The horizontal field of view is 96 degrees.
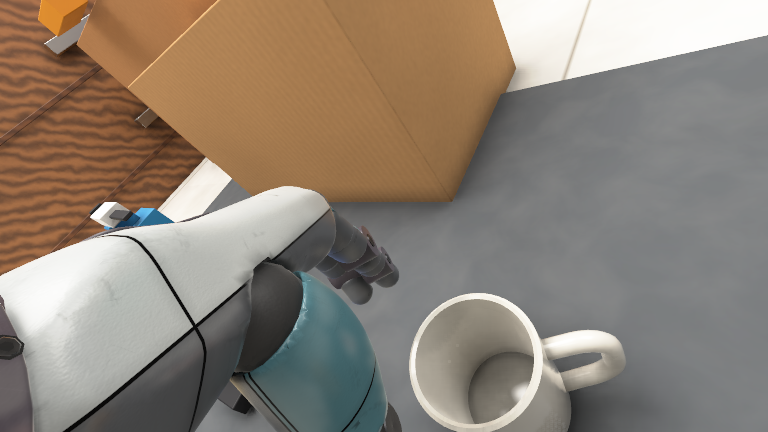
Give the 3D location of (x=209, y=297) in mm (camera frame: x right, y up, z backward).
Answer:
(-39, -18, -77)

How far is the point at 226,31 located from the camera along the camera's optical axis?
0.347m

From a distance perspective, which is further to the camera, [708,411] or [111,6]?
[111,6]

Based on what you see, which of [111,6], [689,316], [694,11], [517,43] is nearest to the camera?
[689,316]

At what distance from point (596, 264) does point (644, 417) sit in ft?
0.357

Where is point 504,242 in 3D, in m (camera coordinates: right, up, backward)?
(0.117, -0.026, -0.337)

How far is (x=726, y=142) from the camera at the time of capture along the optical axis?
0.283 metres

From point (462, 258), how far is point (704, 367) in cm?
18.9

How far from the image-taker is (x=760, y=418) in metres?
0.182

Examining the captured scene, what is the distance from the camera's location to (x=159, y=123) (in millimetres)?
1197

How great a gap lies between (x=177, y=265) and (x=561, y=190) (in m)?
0.345

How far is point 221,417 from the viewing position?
392 mm

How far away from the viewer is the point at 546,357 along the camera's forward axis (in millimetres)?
181

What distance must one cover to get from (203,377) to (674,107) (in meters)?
0.429

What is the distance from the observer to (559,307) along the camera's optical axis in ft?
0.889

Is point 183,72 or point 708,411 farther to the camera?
point 183,72

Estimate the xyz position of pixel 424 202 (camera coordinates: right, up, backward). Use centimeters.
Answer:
(5.1, 1.7, -44.0)

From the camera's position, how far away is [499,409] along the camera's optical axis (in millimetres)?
239

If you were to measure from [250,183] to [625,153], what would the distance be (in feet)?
1.933

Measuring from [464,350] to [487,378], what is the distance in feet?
0.102

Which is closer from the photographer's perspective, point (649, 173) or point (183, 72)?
point (649, 173)

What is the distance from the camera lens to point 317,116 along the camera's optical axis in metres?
0.394

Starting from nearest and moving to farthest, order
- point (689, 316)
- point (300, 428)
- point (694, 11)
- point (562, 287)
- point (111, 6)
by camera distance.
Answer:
point (300, 428) → point (689, 316) → point (562, 287) → point (694, 11) → point (111, 6)
